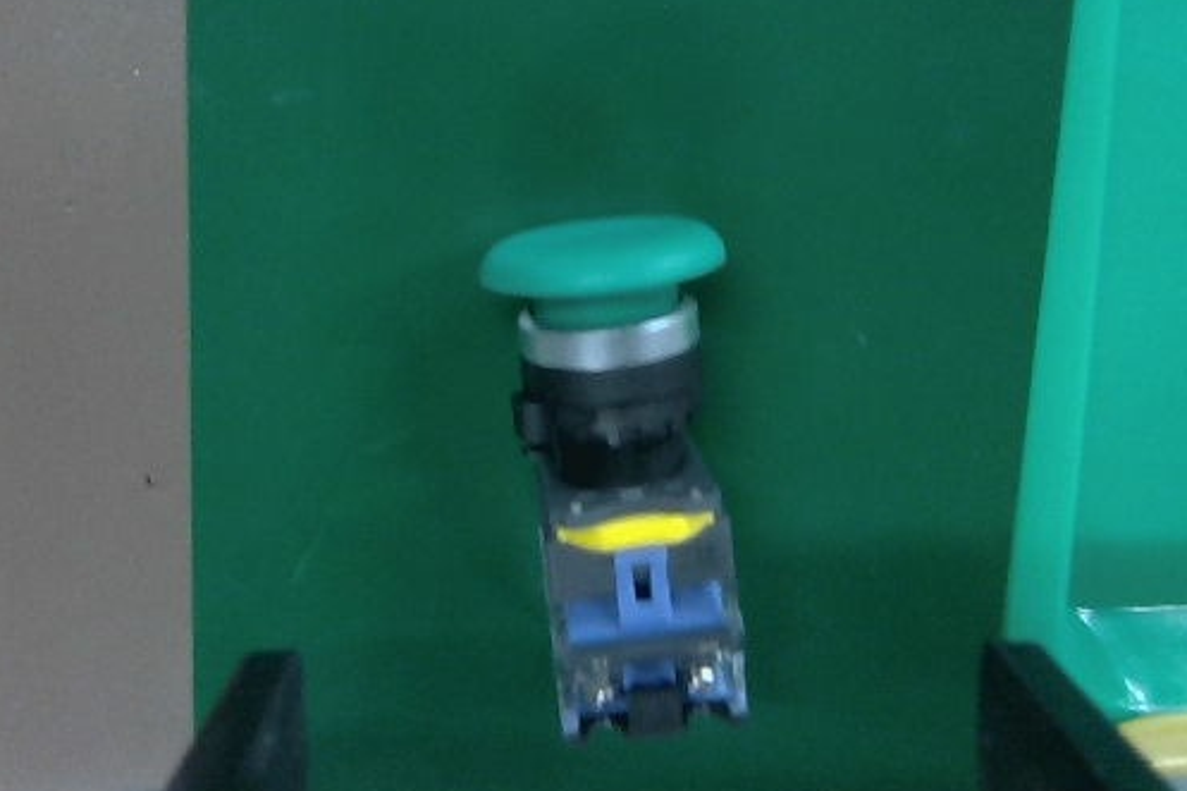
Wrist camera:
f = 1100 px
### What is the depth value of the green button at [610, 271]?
Around 17.0 cm

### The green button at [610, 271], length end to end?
Around 4.0 cm

